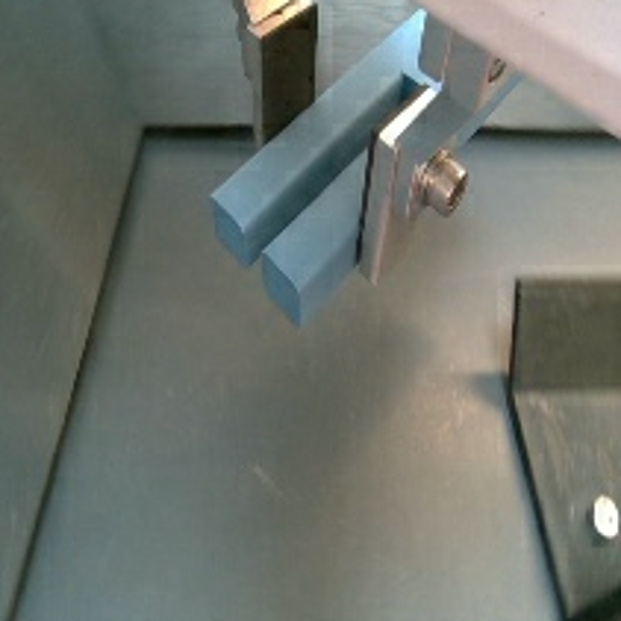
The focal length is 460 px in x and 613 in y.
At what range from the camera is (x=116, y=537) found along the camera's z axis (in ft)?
0.620

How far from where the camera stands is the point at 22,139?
0.223m

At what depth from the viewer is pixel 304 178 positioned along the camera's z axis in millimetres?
147

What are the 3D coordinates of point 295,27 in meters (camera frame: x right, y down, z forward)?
(-0.004, -0.064, 0.138)

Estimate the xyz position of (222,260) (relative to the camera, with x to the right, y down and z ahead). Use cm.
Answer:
(-5.0, -2.1, 25.9)

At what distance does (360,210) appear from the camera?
5.49 inches

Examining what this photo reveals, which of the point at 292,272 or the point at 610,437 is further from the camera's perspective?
the point at 610,437

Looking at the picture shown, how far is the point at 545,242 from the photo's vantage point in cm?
27.2

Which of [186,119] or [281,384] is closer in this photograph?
[281,384]

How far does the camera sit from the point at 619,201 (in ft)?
0.953

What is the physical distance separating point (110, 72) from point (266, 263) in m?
0.219

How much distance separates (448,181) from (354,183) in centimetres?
3.8

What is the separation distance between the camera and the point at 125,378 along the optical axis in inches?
8.77

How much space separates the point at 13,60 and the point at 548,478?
11.79 inches

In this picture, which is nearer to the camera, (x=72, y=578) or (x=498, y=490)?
(x=72, y=578)

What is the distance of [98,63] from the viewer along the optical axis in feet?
0.923

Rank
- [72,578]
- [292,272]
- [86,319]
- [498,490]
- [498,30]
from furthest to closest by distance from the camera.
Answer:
[86,319] → [498,490] → [72,578] → [292,272] → [498,30]

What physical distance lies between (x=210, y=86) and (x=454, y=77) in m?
0.226

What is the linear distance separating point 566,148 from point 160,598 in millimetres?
317

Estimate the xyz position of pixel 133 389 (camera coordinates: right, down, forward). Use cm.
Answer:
(-8.5, 2.9, 22.0)

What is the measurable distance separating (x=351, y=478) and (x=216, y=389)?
0.232 feet

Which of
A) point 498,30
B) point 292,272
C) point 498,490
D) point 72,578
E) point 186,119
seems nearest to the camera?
point 498,30

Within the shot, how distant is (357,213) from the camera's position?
13.9 centimetres
